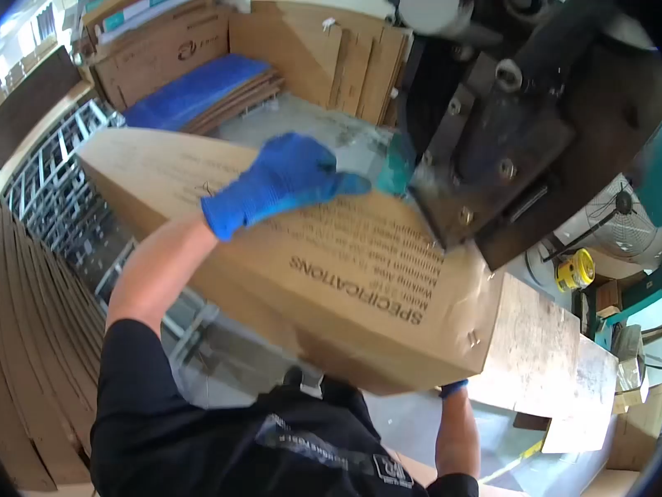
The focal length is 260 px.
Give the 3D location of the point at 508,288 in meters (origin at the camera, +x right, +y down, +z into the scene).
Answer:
(1.150, 0.253, 1.333)

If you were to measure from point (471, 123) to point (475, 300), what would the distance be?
17.1 centimetres

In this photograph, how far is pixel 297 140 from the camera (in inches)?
9.52

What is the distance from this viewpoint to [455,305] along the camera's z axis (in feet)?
0.74

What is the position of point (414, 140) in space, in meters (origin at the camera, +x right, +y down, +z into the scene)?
(0.083, -0.106, 0.226)

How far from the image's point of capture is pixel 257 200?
9.31 inches

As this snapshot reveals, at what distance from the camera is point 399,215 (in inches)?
10.22

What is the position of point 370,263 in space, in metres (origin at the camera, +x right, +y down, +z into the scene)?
(0.039, 0.015, 0.250)

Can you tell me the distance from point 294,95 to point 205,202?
233.2 cm

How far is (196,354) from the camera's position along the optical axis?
110.3 centimetres

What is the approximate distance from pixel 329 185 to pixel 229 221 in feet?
0.34

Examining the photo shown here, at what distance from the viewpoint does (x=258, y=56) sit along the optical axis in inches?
69.46

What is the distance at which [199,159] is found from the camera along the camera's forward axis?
318 millimetres

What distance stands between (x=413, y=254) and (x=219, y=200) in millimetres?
200

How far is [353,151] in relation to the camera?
2031 millimetres

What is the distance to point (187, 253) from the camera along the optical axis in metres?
0.24
